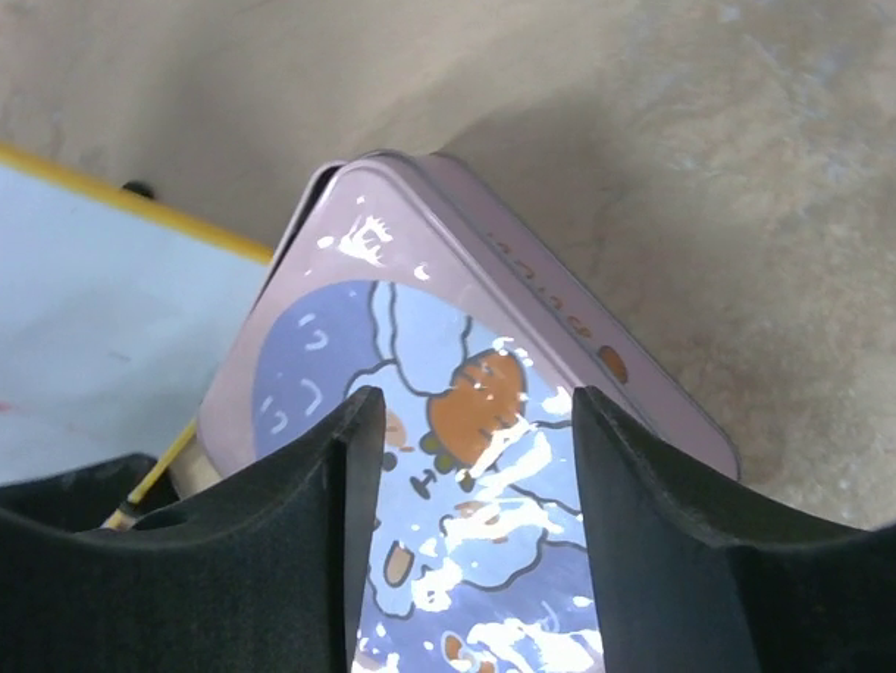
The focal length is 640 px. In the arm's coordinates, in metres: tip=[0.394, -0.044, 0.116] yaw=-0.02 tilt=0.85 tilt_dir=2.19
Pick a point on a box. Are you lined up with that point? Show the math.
Box: pixel (423, 304)
Going straight down, the gripper lands at: (562, 353)
Error right in the picture ≈ -0.044 m
Error up in the picture ≈ 0.010 m
Picture right, in the arm's axes = (cos(yaw), sin(yaw)) = (cos(-0.02), sin(-0.02)) = (1.000, -0.020)
Picture up, in the arm's axes = (-sin(yaw), cos(yaw)) = (0.020, 1.000)
Move = error right × picture right + error up × picture up = -0.044 × (1.000, -0.020) + 0.010 × (0.020, 1.000) = (-0.044, 0.011) m
Goal = tip + move = (0.394, -0.044) + (-0.044, 0.011) = (0.350, -0.033) m
Length of the move = √((-0.044)² + 0.011²) = 0.045 m
Lined up (within 0.02 m)? 0.045 ≥ 0.02, so no
